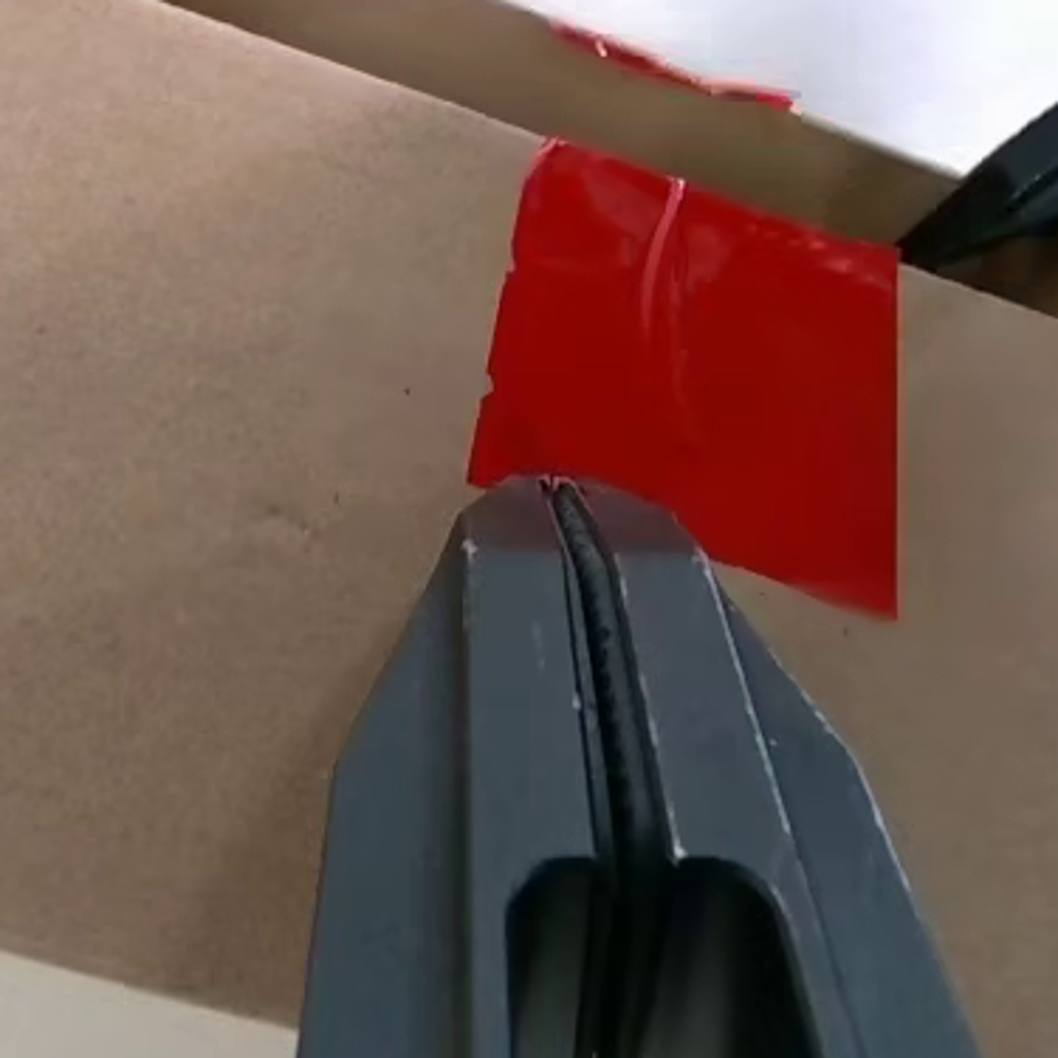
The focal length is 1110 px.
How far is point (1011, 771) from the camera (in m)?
0.106
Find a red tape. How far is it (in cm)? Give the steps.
Position in the image: (695, 348)
Opposite edges: (500, 307), (895, 434)
Apparent size = sqrt((895 - 500)^2 + (434 - 307)^2) = 415 px
Physical size: about 4.6 cm
Distance from the camera = focal length * physical size / apparent size = 1110 * 4.6 / 415 = 12.3 cm
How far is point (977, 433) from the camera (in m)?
0.123
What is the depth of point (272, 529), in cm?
10.1
